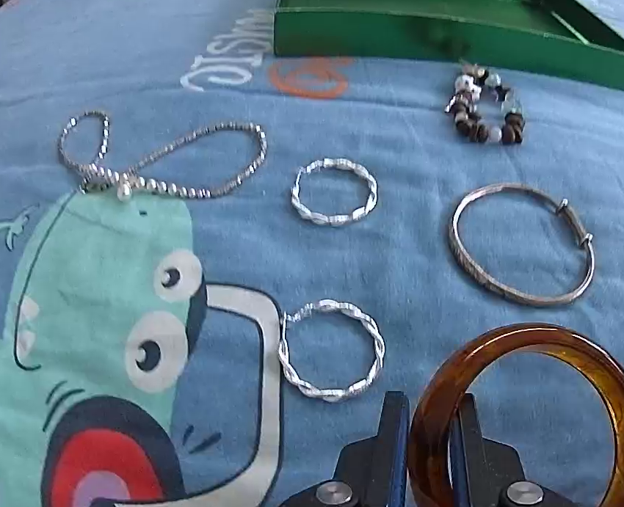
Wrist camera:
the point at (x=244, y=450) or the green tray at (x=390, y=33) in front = point at (x=244, y=450)
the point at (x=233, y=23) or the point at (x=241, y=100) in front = point at (x=241, y=100)
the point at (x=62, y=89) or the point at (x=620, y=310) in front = point at (x=620, y=310)
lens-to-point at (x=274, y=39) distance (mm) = 273
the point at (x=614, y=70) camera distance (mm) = 276
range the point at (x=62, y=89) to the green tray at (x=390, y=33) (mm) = 236
